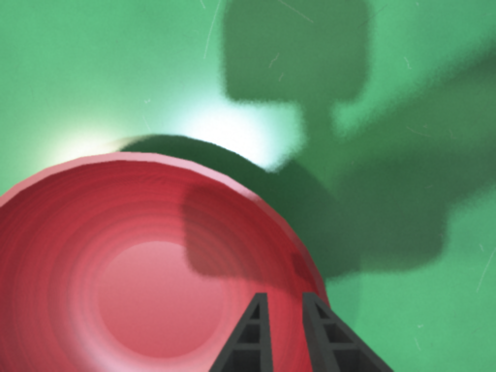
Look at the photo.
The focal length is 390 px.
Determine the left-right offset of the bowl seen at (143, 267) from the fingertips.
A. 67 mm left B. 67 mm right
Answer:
A.
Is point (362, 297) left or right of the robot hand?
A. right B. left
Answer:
A.
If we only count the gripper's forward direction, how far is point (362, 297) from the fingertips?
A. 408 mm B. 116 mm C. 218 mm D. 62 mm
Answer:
D.
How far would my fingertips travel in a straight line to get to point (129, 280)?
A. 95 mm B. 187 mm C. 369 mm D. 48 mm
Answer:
A.
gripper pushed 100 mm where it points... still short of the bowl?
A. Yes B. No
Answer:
B.
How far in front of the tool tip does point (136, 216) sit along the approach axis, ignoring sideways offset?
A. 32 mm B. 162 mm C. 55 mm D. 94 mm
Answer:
C.
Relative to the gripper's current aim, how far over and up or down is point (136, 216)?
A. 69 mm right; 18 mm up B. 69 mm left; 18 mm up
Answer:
B.
